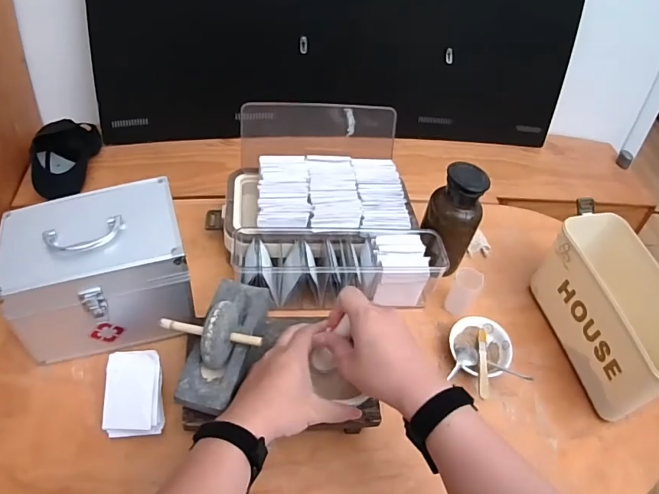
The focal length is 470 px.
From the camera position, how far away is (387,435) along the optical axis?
0.556 meters

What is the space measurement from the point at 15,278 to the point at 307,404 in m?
0.354

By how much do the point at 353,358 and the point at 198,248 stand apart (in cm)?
39.7

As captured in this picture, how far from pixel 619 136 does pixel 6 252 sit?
2311 millimetres

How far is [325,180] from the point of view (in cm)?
69.8

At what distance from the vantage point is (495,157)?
1557 millimetres

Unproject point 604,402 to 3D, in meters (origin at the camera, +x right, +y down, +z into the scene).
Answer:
(0.409, 0.220, 0.578)

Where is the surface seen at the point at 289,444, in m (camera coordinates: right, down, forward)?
(-0.046, 0.238, 0.529)

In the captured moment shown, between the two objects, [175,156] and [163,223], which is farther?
[175,156]

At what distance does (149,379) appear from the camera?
0.503m

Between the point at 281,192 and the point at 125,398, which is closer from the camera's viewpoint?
the point at 125,398

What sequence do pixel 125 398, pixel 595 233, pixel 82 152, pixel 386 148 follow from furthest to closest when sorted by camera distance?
pixel 82 152, pixel 386 148, pixel 595 233, pixel 125 398

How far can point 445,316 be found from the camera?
0.688 m

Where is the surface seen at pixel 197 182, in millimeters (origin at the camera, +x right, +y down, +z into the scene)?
(-330, -164, 1142)

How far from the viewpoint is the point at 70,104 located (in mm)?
1121

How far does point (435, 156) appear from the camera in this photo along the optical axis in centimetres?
141.6

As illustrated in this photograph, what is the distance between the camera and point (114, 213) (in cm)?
52.3

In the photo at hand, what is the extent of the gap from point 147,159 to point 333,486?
100.2cm

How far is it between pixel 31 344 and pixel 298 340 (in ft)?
1.137

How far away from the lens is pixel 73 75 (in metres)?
1.067

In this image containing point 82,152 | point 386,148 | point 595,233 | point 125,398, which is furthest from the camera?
point 82,152

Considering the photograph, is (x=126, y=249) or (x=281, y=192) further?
(x=281, y=192)

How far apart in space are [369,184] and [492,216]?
13.55 inches
